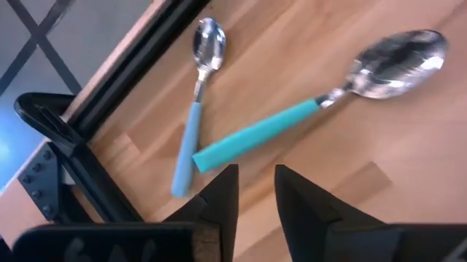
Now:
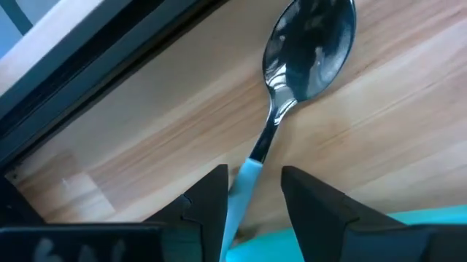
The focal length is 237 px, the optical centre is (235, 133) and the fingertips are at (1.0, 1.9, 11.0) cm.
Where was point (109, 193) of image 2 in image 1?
[137, 142]
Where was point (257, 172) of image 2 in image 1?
[199, 107]
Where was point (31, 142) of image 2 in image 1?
[99, 115]
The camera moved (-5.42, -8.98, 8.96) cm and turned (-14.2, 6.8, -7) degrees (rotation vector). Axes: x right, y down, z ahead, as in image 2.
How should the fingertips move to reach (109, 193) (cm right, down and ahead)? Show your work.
In image 1: (137, 142)
Lens distortion: small
Corrected for the turn = (137, 142) rotated by (14.2, -6.8, 7) degrees = (102, 66)
Shift in y = 66 − 193 = -127 px
Pixels from centre = 66 − 133 = -67 px
Depth = (focal length × move down − pixels from centre × move ahead) ÷ shift = (237 × (-8.98) − (-67) × 8.96) ÷ (-127) = (-2128.26 − (-600.32)) ÷ (-127) = -1527.94 ÷ (-127) = 12.0 cm
Right of the camera = (x − centre x) × depth ÷ focal length = (109 − 235) × 12.0 ÷ 237 = -6.4 cm
Down from the camera = (y − centre y) × depth ÷ focal length = (193 − 133) × 12.0 ÷ 237 = 3.0 cm
From the fingertips = (right, down, depth) − fingertips = (-6.4, 3.0, 12.0) − (1.0, 1.9, 11.0) = (-7.4, 1.1, 1.0) cm
Between the fingers? no
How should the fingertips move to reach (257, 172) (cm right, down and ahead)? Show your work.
In image 1: (199, 107)
Lens distortion: small
Corrected for the turn = (199, 107) rotated by (14.2, -6.8, 7) degrees = (174, 37)
Shift in y = 37 − 172 = -135 px
Pixels from centre = 37 − 133 = -96 px
Depth = (focal length × move down − pixels from centre × move ahead) ÷ shift = (237 × (-8.98) − (-96) × 8.96) ÷ (-135) = (-2128.26 − (-860.16)) ÷ (-135) = -1268.1 ÷ (-135) = 9.4 cm
Right of the camera = (x − centre x) × depth ÷ focal length = (257 − 235) × 9.4 ÷ 237 = 0.9 cm
Down from the camera = (y − centre y) × depth ÷ focal length = (172 − 133) × 9.4 ÷ 237 = 1.5 cm
From the fingertips = (right, down, depth) − fingertips = (0.9, 1.5, 9.4) − (1.0, 1.9, 11.0) = (-0.1, -0.4, -1.6) cm
Between the fingers? yes
